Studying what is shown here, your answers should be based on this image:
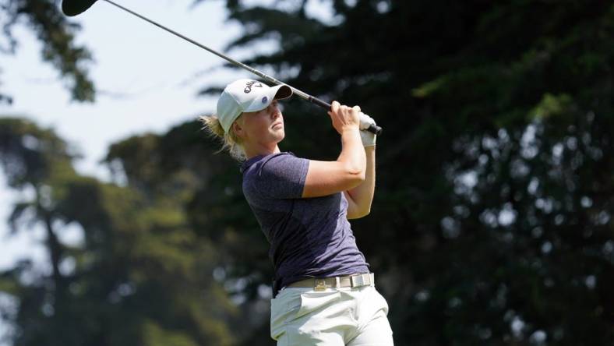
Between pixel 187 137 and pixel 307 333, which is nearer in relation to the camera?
pixel 307 333

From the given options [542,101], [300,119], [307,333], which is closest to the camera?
[307,333]

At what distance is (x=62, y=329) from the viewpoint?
2987 inches

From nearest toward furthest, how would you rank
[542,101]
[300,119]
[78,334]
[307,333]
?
[307,333], [542,101], [300,119], [78,334]

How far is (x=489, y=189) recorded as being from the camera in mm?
24109

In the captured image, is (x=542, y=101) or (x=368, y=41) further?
(x=368, y=41)

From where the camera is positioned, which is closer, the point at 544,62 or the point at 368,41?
the point at 544,62

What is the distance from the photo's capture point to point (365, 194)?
1005 cm

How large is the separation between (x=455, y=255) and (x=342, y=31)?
123 inches

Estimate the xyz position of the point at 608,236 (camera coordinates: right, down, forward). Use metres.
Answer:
(2.95, 0.62, 23.89)

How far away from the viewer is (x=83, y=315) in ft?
252

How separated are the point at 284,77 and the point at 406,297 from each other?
10.2ft

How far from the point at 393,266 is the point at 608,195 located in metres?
5.05

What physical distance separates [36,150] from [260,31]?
35.0 m

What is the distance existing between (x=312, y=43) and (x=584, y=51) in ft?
19.5

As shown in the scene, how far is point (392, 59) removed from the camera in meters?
25.9

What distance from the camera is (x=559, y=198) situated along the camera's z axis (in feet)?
72.4

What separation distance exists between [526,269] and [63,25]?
16.6ft

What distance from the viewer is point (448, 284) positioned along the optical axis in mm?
24687

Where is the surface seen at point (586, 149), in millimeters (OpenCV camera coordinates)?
(2511, -214, 21953)

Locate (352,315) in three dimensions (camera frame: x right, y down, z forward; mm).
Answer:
(173, 541, 9250)

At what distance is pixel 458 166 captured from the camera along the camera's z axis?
84.9ft

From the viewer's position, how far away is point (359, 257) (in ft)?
31.0
